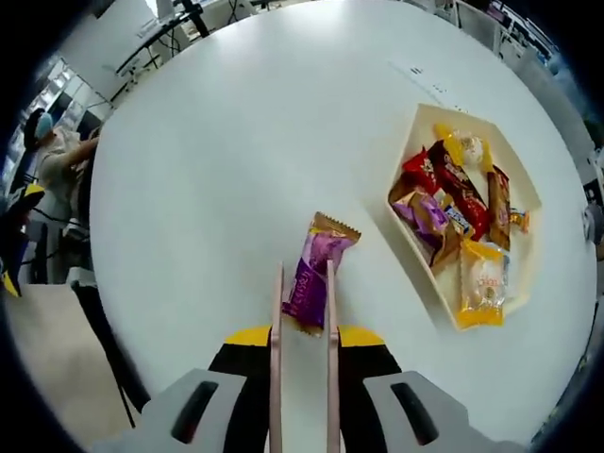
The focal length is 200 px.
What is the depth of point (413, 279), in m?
0.14
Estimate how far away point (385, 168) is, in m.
0.16
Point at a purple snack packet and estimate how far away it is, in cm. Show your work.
Pixel: (330, 236)
Endpoints: (297, 323), (338, 222)
Size in the image = sqrt((338 - 297)^2 + (323 - 222)^2) = 109 px
Physical size ≈ 8.2 cm
Depth = focal length * physical size / size in the image = 200 * 8.2 / 109 = 15.0 cm
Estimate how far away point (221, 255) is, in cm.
16.1
